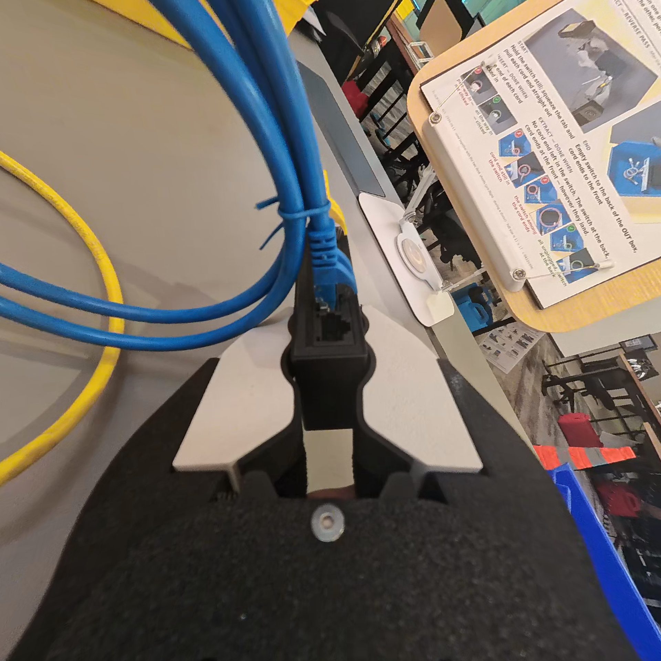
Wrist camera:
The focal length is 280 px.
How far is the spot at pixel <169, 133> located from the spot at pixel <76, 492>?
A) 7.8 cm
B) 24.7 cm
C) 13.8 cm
B

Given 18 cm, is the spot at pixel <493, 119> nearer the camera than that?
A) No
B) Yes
A

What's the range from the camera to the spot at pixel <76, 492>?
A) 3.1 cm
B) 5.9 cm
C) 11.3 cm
C

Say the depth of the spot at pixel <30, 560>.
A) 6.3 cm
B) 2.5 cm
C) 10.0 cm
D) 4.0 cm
C

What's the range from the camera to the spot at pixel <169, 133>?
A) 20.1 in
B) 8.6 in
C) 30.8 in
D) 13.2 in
B

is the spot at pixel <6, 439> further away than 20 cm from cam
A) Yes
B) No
B

